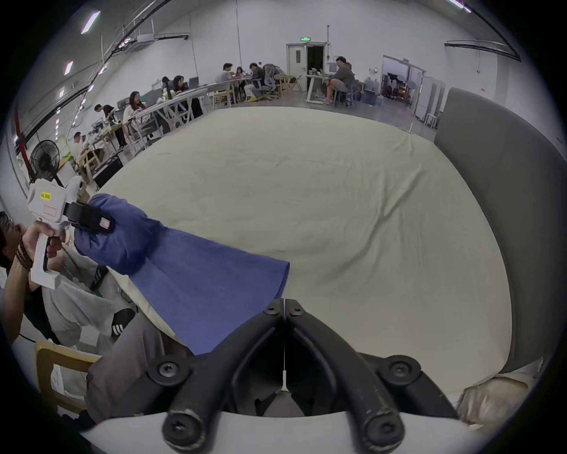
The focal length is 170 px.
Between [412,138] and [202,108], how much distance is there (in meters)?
3.269

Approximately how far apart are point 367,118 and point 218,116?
3360mm

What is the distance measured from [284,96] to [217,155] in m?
5.236

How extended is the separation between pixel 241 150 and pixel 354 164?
441 millimetres

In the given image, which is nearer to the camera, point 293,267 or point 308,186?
point 293,267

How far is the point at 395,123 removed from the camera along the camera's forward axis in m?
2.930

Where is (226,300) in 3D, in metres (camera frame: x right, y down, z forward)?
(-0.099, 0.127, 0.264)

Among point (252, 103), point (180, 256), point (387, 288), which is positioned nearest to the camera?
point (387, 288)

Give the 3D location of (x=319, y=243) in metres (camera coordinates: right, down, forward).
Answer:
(0.075, 0.033, 0.338)

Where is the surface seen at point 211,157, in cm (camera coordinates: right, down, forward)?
(-29.1, -28.1, 59.7)

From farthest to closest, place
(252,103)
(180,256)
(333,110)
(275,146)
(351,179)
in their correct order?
1. (252,103)
2. (333,110)
3. (275,146)
4. (351,179)
5. (180,256)

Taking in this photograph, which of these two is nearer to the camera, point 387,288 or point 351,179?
point 387,288

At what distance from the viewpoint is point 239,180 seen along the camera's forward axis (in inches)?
18.96

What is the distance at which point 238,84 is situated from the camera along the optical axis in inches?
141.34

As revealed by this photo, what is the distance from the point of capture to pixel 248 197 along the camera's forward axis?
431 mm

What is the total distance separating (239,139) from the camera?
695mm

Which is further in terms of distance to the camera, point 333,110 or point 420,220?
point 333,110

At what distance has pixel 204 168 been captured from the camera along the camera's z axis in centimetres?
54.7

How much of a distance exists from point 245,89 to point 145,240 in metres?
5.022

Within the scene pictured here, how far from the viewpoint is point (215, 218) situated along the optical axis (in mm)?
388

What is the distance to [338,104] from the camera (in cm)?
341.8

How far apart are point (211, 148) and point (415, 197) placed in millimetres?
825

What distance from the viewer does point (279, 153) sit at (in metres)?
0.585
